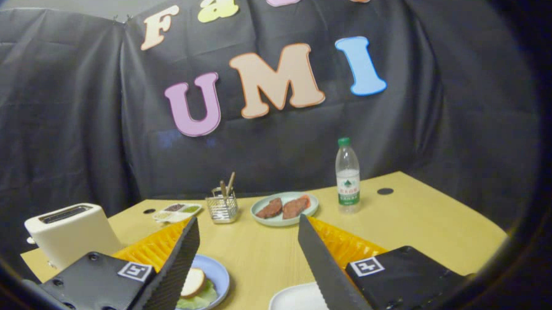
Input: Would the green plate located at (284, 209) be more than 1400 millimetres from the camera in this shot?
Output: No
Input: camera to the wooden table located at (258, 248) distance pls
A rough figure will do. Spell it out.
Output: Four hundred thirty-eight millimetres
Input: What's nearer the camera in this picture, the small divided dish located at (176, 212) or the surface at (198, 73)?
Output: The small divided dish located at (176, 212)
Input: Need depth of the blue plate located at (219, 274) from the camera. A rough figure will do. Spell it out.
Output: Three hundred eleven millimetres
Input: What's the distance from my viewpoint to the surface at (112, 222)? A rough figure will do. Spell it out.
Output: Five hundred eighty-four millimetres
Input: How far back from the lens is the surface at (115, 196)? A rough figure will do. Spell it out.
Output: Eight hundred thirty-seven millimetres
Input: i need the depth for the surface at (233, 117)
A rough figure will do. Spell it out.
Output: Nine hundred five millimetres
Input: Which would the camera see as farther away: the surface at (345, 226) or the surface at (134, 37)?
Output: The surface at (134, 37)
